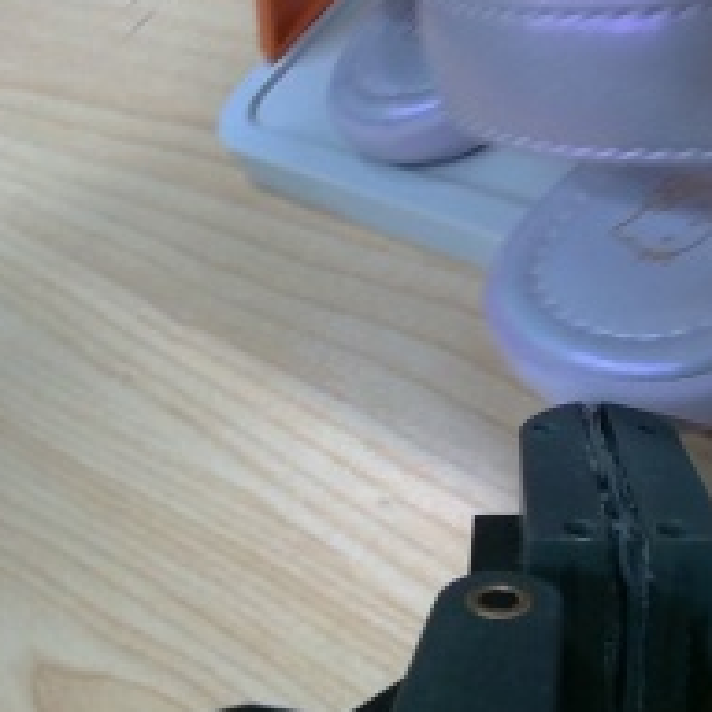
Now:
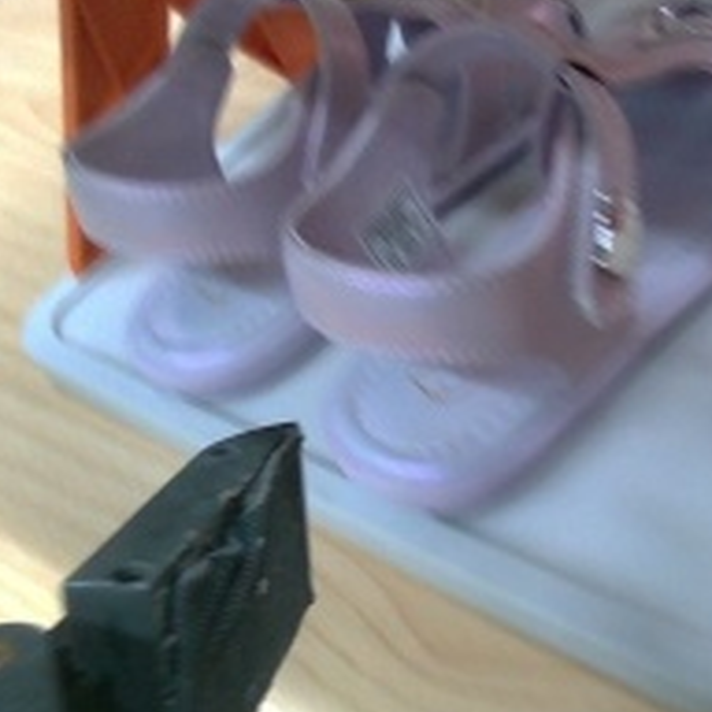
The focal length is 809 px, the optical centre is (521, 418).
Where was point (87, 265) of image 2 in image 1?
[280, 45]
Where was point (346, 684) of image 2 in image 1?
hidden
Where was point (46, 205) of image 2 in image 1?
[231, 8]
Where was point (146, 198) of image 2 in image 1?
out of view
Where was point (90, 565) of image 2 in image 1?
on the gripper
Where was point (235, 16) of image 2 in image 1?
out of view
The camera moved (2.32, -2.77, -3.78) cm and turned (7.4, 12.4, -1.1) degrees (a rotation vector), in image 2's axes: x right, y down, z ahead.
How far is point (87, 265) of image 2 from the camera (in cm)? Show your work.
In image 1: (280, 45)
Lens distortion: small
Without the rotation = (280, 45) rotated by (-7.4, -12.4, 1.1) degrees = (98, 132)
Shift in y = 132 - 265 = -133 px
Pixels from centre = 132 - 418 = -286 px
Depth = (focal length * move down - pixels from centre * move ahead) / shift = (809 * (-2.77) - (-286) * (-3.78)) / (-133) = (-2240.93 - 1081.08) / (-133) = -3322.01 / (-133) = 25.0 cm
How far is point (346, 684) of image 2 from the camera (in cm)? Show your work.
In image 1: hidden, so can't triangulate
Depth by eye ≈ 16.3 cm
